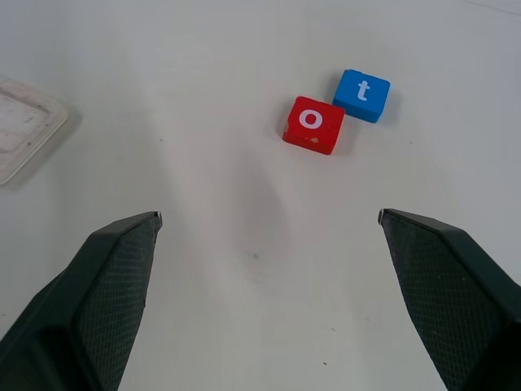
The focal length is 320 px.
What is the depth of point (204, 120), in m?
0.21
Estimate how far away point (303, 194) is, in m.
0.19
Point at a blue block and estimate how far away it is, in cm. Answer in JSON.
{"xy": [361, 94], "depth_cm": 21.0}
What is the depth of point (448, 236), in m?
0.07
